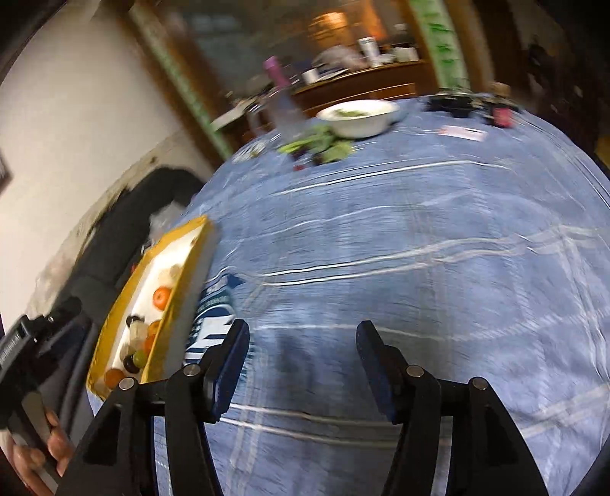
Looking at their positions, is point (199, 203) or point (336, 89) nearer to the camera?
point (199, 203)

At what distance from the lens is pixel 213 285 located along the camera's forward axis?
0.287m

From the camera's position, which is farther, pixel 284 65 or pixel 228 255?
pixel 284 65

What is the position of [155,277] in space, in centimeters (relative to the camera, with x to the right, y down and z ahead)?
(-27.5, 2.6, 37.8)

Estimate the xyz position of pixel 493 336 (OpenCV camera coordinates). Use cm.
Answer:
(13.4, 5.1, 11.6)

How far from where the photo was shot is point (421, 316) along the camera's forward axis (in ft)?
0.511

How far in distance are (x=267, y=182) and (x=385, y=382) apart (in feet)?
1.320

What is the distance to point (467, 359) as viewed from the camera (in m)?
0.117

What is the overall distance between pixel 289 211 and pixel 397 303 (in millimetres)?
202

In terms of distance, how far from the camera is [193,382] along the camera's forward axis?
6.6 cm

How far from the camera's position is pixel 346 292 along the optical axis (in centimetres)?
19.9

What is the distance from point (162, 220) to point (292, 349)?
0.819 meters

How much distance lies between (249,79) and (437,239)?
1489mm

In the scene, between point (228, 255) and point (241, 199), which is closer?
point (228, 255)

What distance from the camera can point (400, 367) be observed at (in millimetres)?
71

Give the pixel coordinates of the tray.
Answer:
(179, 290)

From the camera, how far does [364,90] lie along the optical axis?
0.848 metres

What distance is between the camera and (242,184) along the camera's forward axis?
468mm
